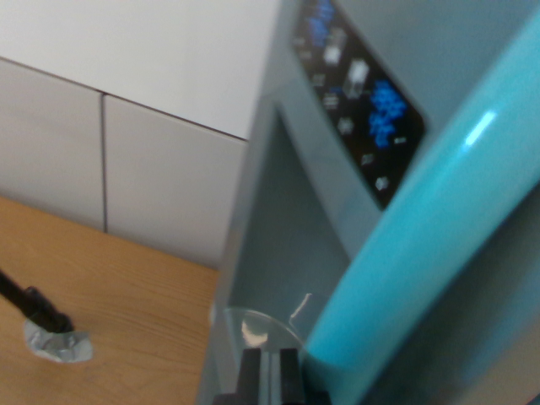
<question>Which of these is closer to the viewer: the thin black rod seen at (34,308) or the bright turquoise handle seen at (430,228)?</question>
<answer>the bright turquoise handle</answer>
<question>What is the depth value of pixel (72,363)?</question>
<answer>51.0 cm</answer>
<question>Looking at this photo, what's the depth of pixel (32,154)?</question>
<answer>59.8 cm</answer>
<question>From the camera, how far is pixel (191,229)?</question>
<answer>62.4 cm</answer>
